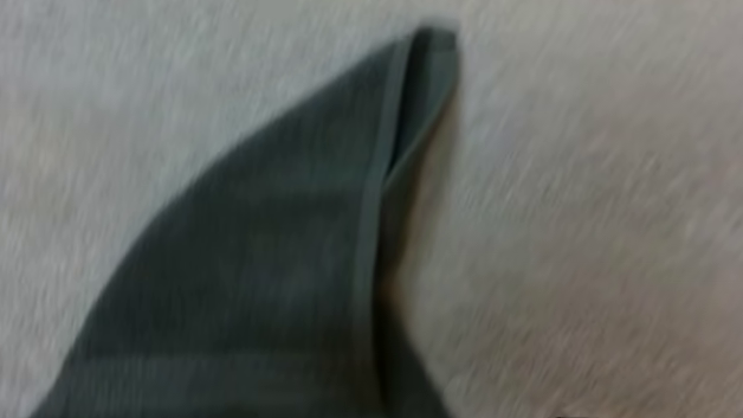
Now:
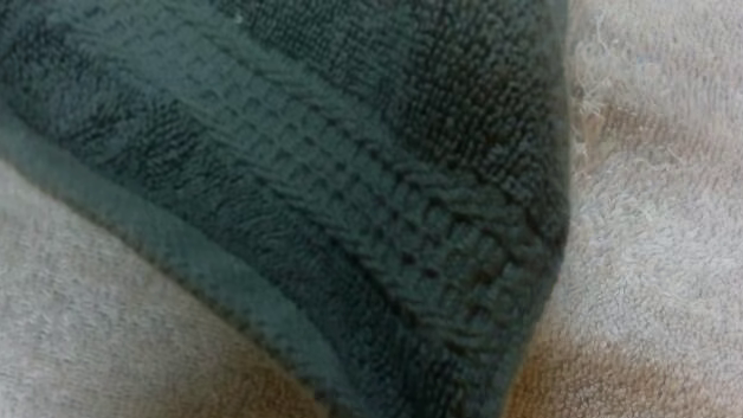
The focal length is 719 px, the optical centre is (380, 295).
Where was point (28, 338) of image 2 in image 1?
out of view
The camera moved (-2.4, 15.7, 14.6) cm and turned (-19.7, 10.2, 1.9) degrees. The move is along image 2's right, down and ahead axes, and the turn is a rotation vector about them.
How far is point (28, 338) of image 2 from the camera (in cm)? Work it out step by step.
In image 1: out of view, so can't triangulate
Estimated depth ≈ 20.1 cm
